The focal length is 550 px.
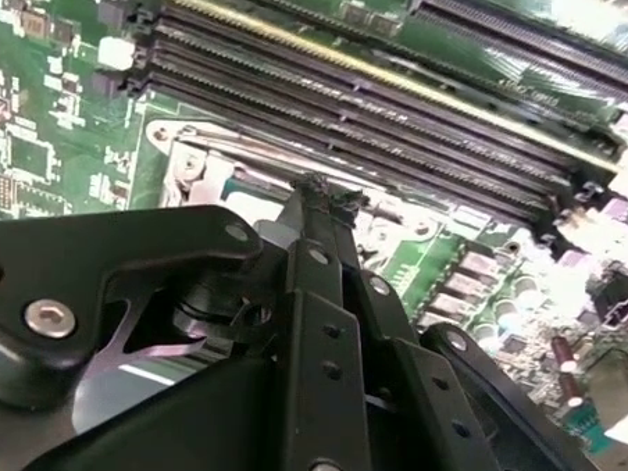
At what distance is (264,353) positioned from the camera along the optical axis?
0.306ft

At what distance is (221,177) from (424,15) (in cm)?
7.8

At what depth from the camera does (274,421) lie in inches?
2.79

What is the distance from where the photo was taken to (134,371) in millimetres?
246

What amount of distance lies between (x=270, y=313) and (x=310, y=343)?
0.024 meters

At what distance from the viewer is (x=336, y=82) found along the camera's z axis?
0.163 m

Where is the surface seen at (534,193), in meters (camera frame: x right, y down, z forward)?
(0.068, -0.013, 0.177)

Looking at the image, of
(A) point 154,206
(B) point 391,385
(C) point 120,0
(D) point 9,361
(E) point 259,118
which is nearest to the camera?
(D) point 9,361

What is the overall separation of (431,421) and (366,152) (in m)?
0.107

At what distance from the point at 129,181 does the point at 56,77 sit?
42mm

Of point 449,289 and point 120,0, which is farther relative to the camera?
point 449,289

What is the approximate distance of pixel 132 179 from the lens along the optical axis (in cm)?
19.5

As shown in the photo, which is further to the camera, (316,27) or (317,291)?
(316,27)

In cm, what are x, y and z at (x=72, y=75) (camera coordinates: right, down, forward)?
(-7.8, -5.2, 17.3)

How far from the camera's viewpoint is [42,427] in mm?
67

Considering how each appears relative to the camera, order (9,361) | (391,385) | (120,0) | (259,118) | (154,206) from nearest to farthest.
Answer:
(9,361)
(391,385)
(120,0)
(259,118)
(154,206)

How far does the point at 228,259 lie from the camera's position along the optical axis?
106mm

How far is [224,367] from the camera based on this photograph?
0.268 feet

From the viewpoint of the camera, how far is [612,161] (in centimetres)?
14.5

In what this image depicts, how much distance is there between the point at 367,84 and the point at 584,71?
5.6cm

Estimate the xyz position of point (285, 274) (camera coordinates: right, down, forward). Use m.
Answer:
(-0.006, 0.008, 0.111)

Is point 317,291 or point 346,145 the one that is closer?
point 317,291

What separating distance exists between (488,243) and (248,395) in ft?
0.450
